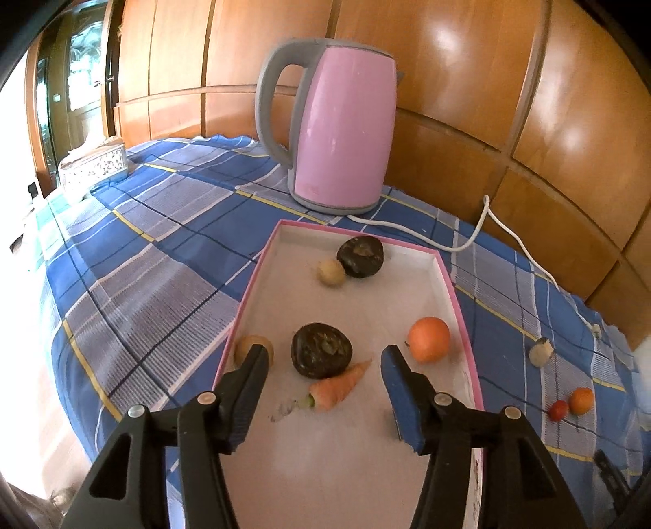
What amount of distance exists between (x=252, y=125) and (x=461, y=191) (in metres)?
0.520

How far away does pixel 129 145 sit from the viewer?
789mm

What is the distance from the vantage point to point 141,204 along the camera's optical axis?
0.325 metres

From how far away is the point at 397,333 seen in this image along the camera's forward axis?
21.8cm

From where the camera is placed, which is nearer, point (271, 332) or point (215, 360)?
point (215, 360)

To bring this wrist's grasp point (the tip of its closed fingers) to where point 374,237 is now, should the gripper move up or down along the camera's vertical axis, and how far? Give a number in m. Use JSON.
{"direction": "up", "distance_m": 0.084}

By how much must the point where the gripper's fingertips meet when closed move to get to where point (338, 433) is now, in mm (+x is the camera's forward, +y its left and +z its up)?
(21, -11, -69)

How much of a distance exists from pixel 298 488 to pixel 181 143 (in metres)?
0.787

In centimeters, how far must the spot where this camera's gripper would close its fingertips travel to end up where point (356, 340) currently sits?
8.4

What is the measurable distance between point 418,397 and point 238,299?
0.613 feet

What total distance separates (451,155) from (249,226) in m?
0.379

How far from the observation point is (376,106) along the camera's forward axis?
24.9 cm

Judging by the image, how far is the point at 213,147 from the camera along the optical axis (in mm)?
516

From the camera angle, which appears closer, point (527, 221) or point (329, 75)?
point (329, 75)

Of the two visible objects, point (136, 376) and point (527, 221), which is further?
point (527, 221)

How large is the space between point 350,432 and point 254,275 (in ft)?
0.479

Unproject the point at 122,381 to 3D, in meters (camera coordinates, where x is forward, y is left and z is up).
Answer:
(0.141, 0.163, -0.079)

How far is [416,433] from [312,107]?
0.331 meters

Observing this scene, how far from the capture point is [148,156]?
48.7 cm

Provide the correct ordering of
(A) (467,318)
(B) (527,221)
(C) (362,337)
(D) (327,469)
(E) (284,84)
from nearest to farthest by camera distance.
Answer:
(D) (327,469) < (C) (362,337) < (A) (467,318) < (B) (527,221) < (E) (284,84)

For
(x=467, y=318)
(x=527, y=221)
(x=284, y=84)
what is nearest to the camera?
(x=467, y=318)

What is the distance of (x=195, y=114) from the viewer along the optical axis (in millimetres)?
563

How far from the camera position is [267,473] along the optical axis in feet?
0.410

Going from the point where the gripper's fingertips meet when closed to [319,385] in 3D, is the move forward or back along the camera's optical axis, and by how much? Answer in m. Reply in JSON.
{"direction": "forward", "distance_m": 0.024}

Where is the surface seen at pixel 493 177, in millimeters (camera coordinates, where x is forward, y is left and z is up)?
(356, -317, 199)

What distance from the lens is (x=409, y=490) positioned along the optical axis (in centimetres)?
12.3

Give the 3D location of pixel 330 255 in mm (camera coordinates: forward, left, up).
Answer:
(275, -8, 31)
